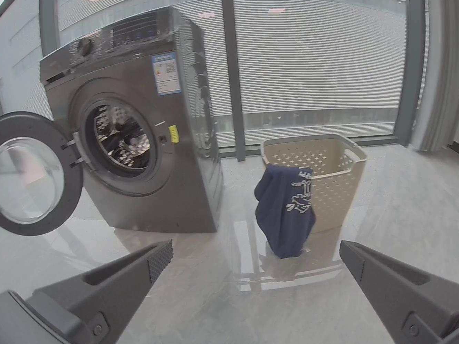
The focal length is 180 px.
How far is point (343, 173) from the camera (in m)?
0.559
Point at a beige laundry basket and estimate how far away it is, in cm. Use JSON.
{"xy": [337, 161], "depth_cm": 78.0}
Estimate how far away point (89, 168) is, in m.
0.574
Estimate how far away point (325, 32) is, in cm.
105.8
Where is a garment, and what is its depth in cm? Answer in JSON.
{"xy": [284, 212], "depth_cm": 53.3}
